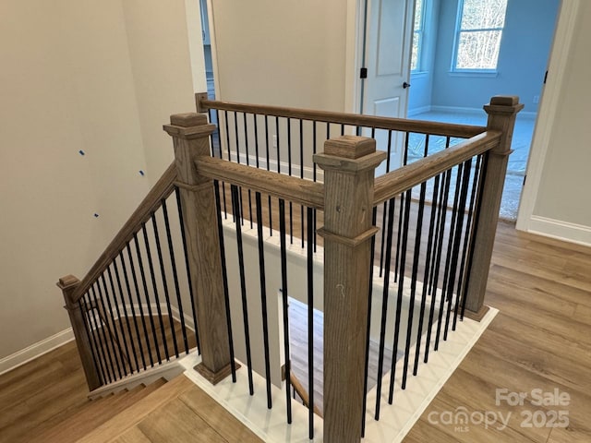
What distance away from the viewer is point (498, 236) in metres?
3.03

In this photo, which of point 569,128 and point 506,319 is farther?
point 569,128

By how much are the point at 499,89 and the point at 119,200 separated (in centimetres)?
772

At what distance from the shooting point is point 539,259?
8.81 ft

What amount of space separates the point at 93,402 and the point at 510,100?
129 inches

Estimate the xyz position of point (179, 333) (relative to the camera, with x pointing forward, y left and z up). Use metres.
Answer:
(4.69, 1.31, -1.27)

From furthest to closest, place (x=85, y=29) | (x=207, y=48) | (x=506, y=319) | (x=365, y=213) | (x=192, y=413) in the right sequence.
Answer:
1. (x=207, y=48)
2. (x=85, y=29)
3. (x=506, y=319)
4. (x=192, y=413)
5. (x=365, y=213)

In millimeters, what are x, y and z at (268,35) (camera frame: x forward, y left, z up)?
(4324, 284, 1939)

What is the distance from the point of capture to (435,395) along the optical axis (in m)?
1.60

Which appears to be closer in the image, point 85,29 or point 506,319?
point 506,319

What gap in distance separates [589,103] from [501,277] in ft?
4.09

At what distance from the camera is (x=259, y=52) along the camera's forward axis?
447 centimetres

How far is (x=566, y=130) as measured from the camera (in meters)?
2.72

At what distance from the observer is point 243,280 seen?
5.08ft

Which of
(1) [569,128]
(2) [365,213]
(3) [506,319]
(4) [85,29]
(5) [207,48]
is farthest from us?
(5) [207,48]

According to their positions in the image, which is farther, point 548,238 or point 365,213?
point 548,238

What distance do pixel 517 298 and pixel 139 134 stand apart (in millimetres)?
3645

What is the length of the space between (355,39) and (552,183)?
1.97 metres

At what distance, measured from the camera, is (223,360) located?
5.59ft

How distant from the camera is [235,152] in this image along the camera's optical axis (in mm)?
5203

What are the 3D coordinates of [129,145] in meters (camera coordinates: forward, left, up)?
(4.21, 1.68, 0.77)

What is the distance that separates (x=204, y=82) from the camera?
345 centimetres

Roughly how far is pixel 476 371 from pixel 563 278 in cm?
116
